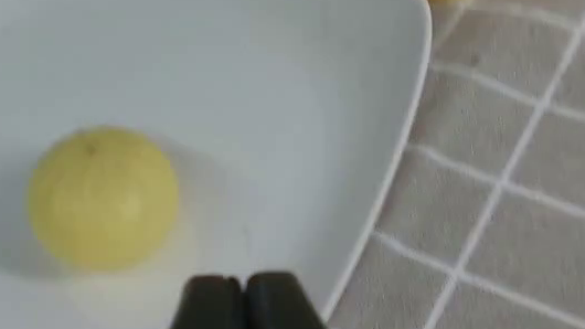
Query: From this vantage point, how far off is the spot at pixel [358, 165] (inches)?
Result: 13.9 in
Query: From this vantage point, how far off is the spot at pixel [336, 252] (inches)?
Result: 13.2 in
Query: From this vantage point, how far off is the spot at pixel [155, 48] (inches)?
Result: 15.9 in
Query: From this vantage point, how far off is the spot at pixel [318, 53] (inches)?
Result: 15.1 in
Query: From this vantage point, how far off is the spot at pixel [93, 297] (inches)?
Result: 13.4 in
Query: From this vantage point, how far off is the spot at pixel [320, 169] (inches)?
Result: 14.1 in
Query: Work out how far the spot at pixel [512, 226] is from the camera's viewpoint. Report lengths in inches.
Result: 13.2 in
Query: distance the spot at pixel [320, 169] and the spot at pixel [336, 252]
Report lengths in inches.
Result: 1.4 in
